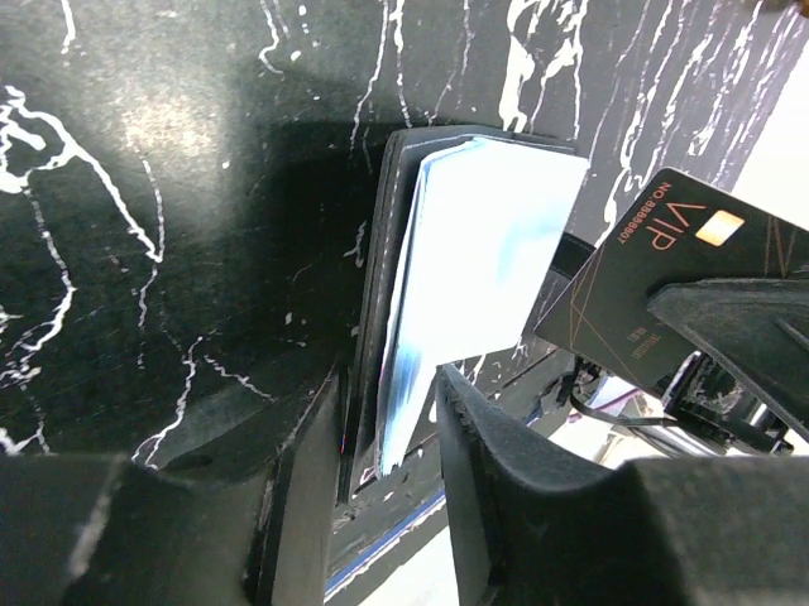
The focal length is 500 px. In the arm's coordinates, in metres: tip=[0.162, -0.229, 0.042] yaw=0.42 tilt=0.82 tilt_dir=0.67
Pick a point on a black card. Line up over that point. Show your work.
Black card: pixel (687, 232)
Going straight down, the gripper lands at: (389, 369)
Gap right in the image ≈ 0.101 m
Gap up in the image ≈ 0.023 m
Image right, in the arm's axes = (cos(yaw), sin(yaw)) = (cos(0.42), sin(0.42)) = (0.913, 0.408)
Image up, in the arm's axes = (-sin(yaw), cos(yaw)) = (-0.408, 0.913)
Move = gap right × image right + gap up × image up = 0.101 × (0.913, 0.408) + 0.023 × (-0.408, 0.913) = (0.083, 0.062) m
Target = tip + move = (0.162, -0.229) + (0.083, 0.062) = (0.245, -0.167) m
Distance to move = √(0.083² + 0.062²) = 0.104 m
Lined up before the move (within 0.02 m)? 0.104 ≥ 0.02, so no
